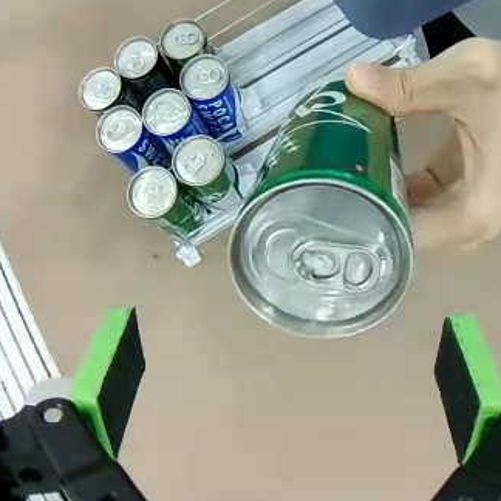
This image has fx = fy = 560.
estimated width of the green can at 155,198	4.2 centimeters
